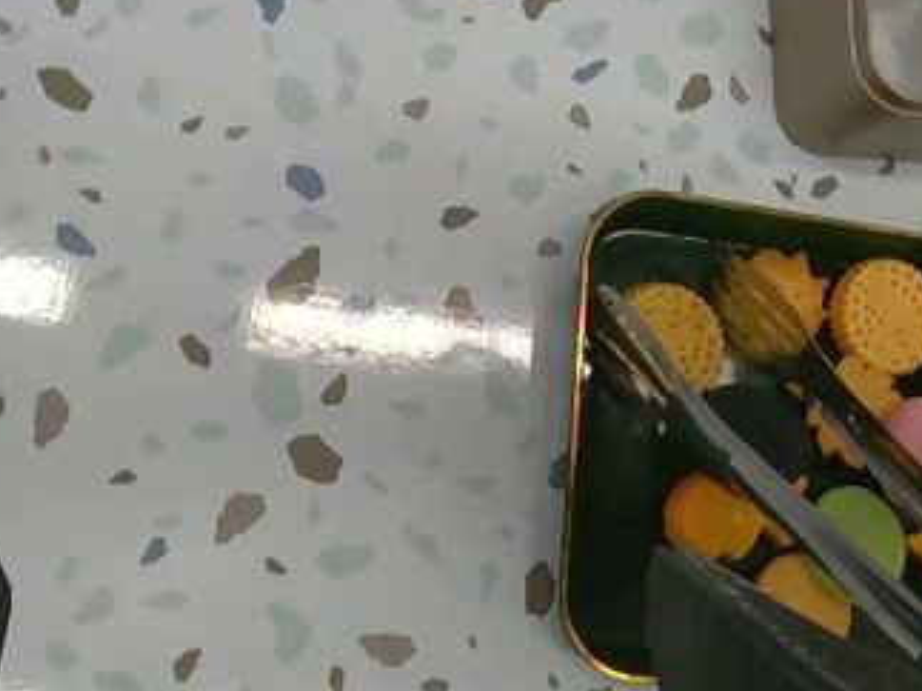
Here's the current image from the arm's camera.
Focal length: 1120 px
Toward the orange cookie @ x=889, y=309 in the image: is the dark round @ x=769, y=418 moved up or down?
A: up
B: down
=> A
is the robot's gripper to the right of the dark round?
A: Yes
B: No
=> B
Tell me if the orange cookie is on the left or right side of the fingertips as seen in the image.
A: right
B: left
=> A
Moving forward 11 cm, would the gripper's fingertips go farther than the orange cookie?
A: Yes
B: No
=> B
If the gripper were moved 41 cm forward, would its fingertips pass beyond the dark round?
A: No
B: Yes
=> B
